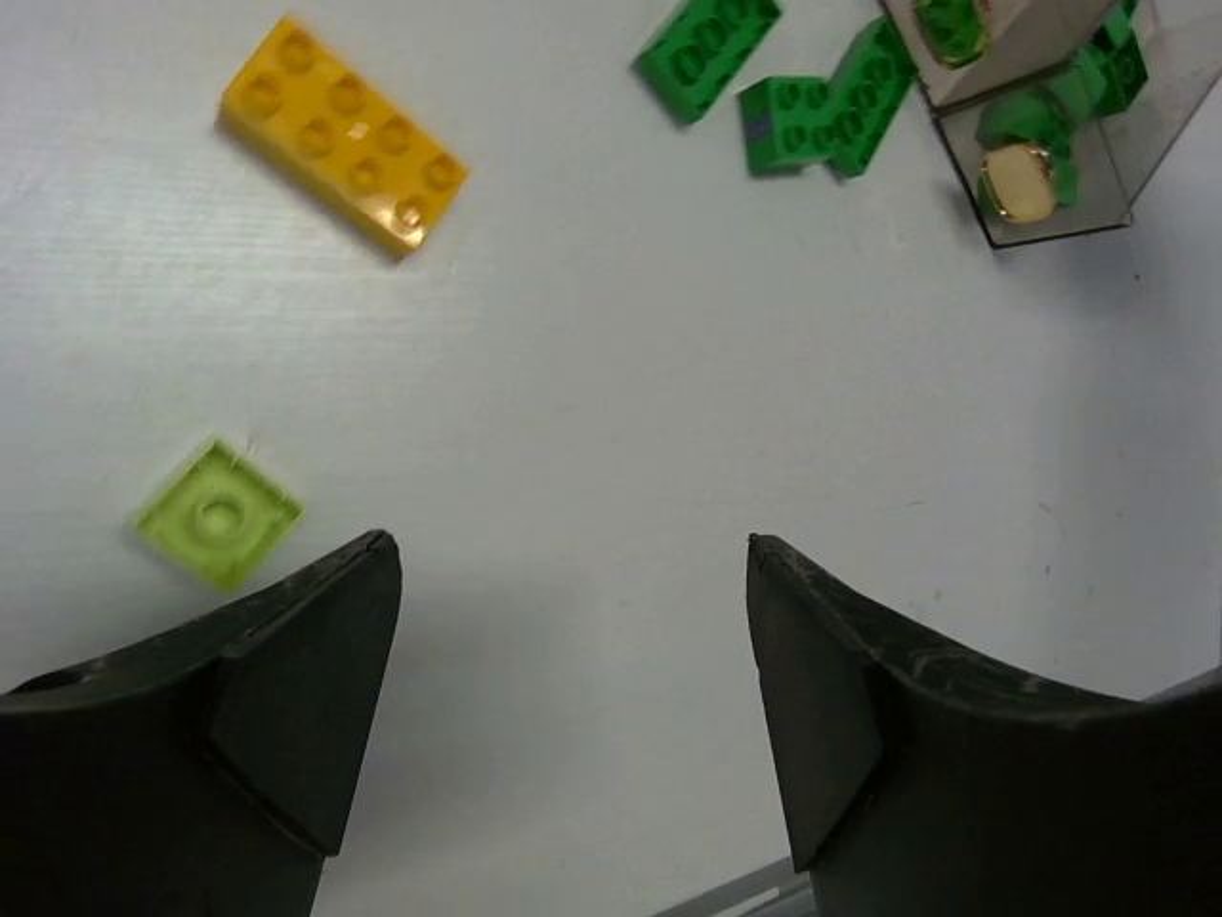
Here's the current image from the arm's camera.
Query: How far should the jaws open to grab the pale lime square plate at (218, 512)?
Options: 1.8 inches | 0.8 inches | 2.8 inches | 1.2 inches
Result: 1.2 inches
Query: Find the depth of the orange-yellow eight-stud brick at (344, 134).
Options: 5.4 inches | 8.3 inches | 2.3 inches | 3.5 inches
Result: 8.3 inches
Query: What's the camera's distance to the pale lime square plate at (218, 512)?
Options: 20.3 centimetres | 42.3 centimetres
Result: 20.3 centimetres
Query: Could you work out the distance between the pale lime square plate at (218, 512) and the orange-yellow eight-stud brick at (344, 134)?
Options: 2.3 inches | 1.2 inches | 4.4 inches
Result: 4.4 inches
